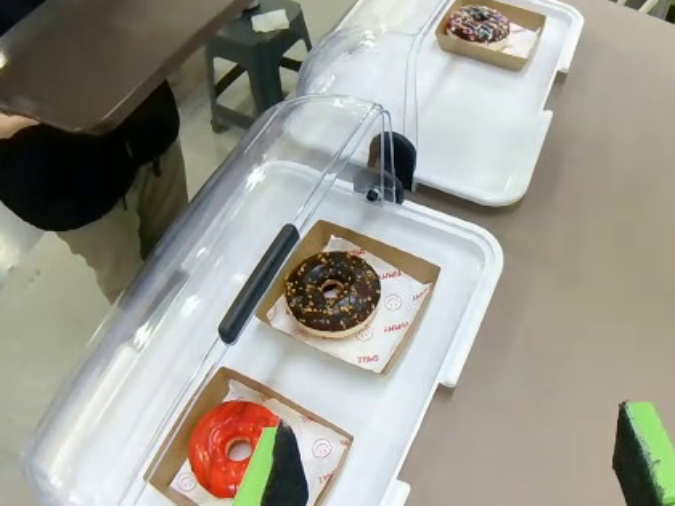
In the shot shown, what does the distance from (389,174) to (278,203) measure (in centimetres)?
15.7

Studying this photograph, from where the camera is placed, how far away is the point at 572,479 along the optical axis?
1.570 feet

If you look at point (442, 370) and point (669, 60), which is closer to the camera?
point (442, 370)

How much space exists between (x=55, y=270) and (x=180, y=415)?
1422 millimetres

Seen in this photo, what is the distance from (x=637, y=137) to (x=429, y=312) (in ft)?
1.321

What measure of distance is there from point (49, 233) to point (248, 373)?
154.8cm

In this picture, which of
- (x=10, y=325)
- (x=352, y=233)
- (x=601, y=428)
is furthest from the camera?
(x=10, y=325)

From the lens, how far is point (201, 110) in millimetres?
2074

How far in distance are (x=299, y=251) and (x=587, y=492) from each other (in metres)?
0.369

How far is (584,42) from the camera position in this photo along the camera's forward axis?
0.822 meters

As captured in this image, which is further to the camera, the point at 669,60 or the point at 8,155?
the point at 669,60

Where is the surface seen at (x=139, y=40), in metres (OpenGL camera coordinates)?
(-0.197, 0.204, -0.520)

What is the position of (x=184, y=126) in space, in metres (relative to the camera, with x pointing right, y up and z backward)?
(-0.562, 0.456, -2.031)

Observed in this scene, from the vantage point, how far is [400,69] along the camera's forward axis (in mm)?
548

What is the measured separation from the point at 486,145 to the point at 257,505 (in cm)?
64.9

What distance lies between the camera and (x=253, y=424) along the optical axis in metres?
0.496

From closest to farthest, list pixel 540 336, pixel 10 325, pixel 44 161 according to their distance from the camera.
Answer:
1. pixel 540 336
2. pixel 44 161
3. pixel 10 325

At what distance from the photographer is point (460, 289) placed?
584 millimetres

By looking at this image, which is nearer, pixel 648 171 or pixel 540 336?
pixel 540 336

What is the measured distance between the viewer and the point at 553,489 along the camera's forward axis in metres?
0.476

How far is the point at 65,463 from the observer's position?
0.493 m

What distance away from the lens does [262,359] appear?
555mm

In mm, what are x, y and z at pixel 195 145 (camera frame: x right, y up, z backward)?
(-501, 373, -1972)
